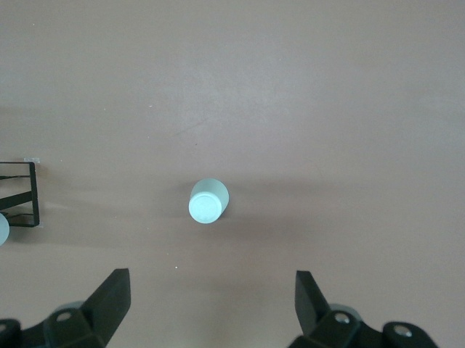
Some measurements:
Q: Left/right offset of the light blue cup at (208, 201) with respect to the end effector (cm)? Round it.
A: 3 centimeters left
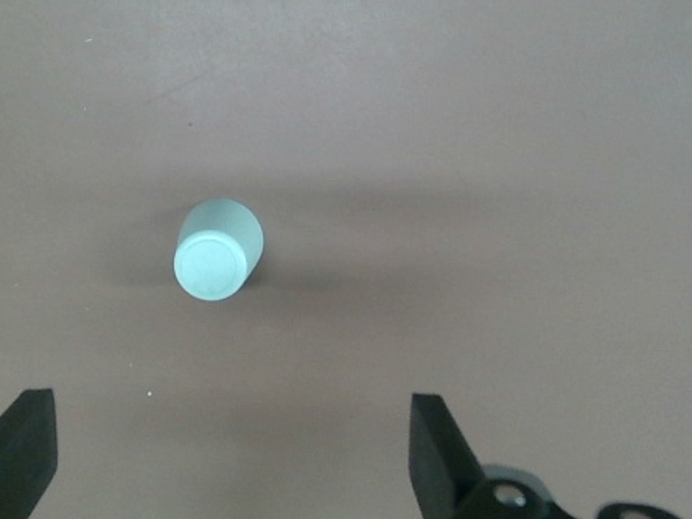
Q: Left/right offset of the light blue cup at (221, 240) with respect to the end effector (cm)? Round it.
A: 3 centimeters left
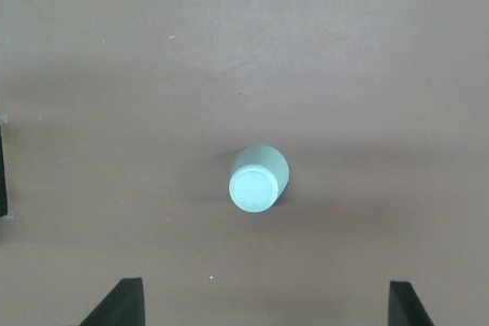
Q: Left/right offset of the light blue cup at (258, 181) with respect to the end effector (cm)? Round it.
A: 3 centimeters left
